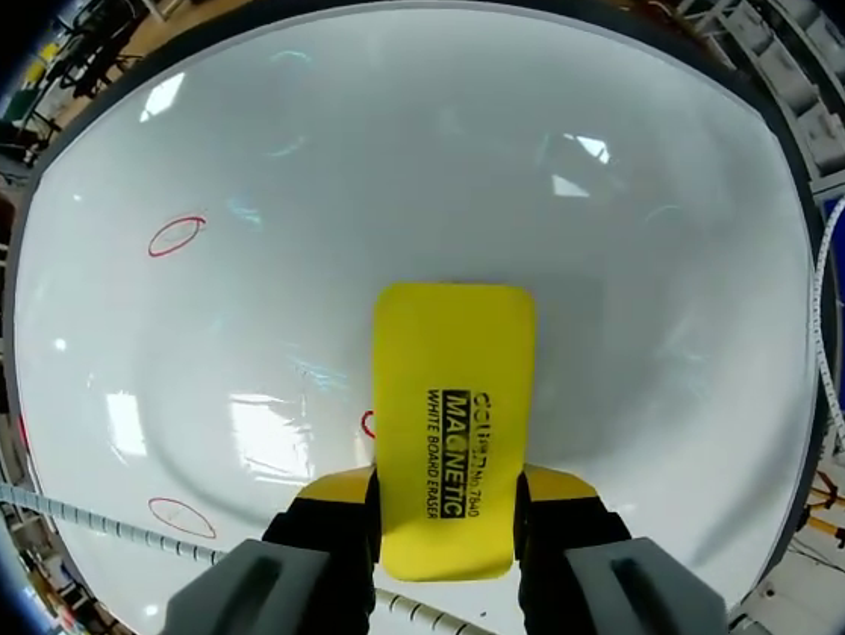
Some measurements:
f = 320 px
In reality, the yellow eraser is 4.3cm wide.
From the lens, the yellow eraser is about 8.6cm away.
